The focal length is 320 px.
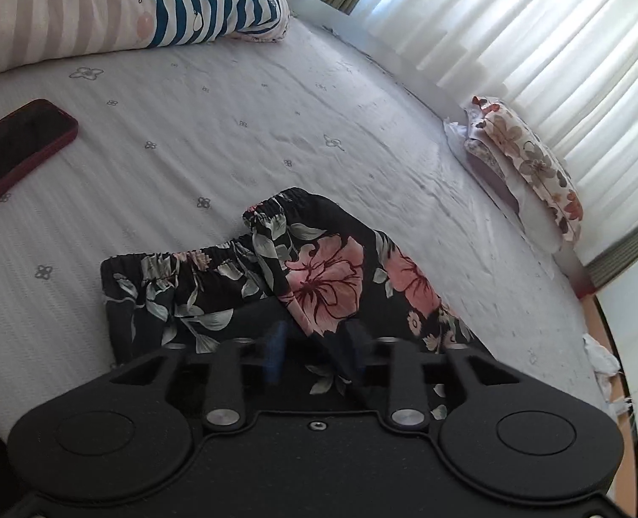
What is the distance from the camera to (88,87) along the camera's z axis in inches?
9.89

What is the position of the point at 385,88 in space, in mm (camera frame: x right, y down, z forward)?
(269, -682, 1115)

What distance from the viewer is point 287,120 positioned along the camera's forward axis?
0.458 meters

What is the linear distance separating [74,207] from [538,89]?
181.1cm

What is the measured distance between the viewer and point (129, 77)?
0.299 m

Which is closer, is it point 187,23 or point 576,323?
point 187,23

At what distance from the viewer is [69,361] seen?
0.138 metres

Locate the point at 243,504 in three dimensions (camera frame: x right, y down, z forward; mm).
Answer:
(-12, 39, 38)

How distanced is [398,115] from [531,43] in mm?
998

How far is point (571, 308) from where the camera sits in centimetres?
115.5

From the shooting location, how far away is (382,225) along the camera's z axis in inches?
17.11

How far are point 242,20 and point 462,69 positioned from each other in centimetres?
124.4

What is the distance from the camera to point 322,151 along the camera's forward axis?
458 millimetres

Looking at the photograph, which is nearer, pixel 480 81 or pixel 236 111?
pixel 236 111

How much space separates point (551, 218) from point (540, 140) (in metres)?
0.375

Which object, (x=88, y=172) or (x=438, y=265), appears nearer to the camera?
(x=88, y=172)

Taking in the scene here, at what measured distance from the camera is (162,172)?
0.260 m

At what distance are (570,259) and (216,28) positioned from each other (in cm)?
207.8

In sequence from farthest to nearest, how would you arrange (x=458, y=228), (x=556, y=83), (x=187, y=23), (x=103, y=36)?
1. (x=556, y=83)
2. (x=458, y=228)
3. (x=187, y=23)
4. (x=103, y=36)

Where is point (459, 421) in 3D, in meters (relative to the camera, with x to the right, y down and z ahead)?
(0.030, 0.035, 0.056)

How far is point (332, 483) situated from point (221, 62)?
592 mm

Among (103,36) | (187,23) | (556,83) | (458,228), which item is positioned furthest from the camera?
(556,83)

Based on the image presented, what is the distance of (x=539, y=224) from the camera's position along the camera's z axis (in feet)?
3.597
